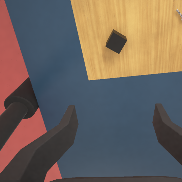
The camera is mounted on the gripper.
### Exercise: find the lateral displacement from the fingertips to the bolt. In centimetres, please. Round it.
15 right

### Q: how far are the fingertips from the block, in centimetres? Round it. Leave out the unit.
24

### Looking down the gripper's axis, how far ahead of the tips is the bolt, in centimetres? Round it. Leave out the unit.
27

